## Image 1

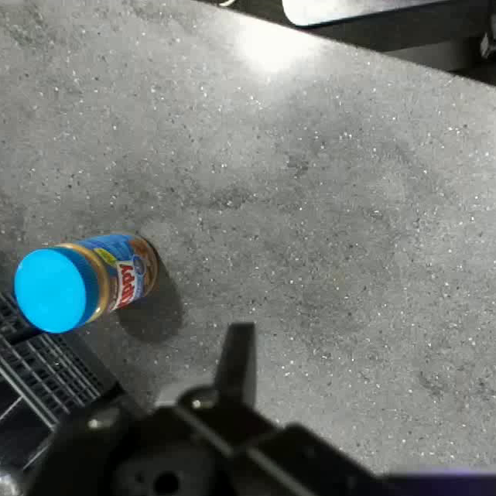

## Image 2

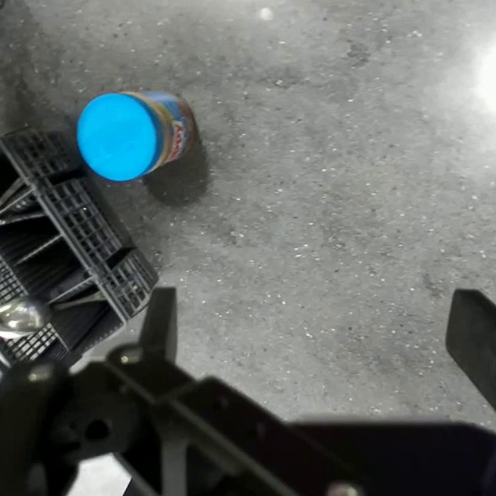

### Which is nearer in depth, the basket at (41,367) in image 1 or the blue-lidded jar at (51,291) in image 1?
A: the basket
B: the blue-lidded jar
B

